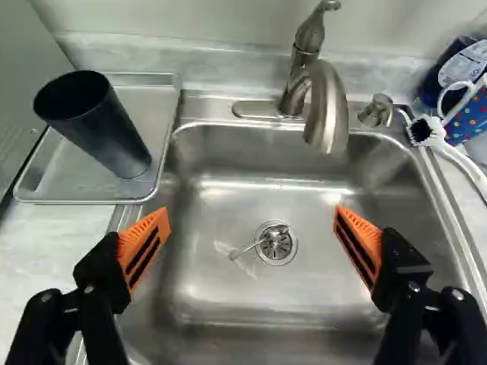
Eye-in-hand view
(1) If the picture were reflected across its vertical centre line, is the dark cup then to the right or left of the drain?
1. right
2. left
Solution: 1. right
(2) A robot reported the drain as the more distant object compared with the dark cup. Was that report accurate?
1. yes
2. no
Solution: 1. yes
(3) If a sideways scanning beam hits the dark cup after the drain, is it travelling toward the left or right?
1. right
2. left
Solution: 2. left
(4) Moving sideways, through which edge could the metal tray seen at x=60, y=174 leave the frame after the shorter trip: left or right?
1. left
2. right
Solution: 1. left
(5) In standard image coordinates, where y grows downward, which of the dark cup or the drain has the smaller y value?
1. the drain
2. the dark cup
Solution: 2. the dark cup
